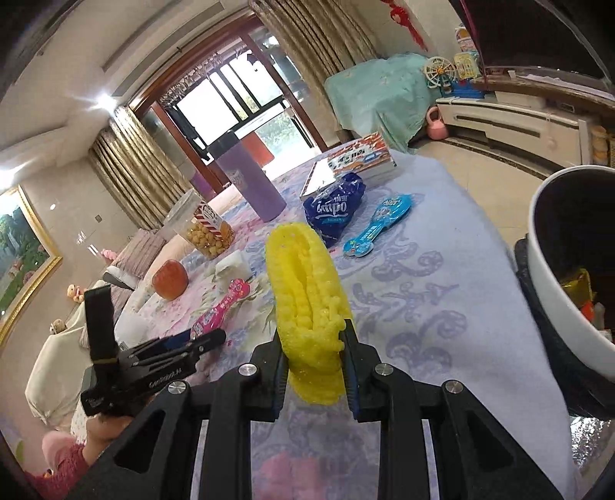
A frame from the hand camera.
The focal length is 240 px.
Along the camera's viewing axis, pixel x=509, y=259 is 128 millimetres out.
Looking through the camera, pixel x=315, y=299 is about 102 millimetres away.
A string stretched from pixel x=440, y=343 to pixel x=313, y=397 would measure 82 millimetres.
The direct distance between pixel x=509, y=259 and pixel x=315, y=299 works out to 145 millimetres.
Between pixel x=440, y=343 and pixel x=428, y=230, the nearer to the camera turns out to be pixel x=440, y=343.
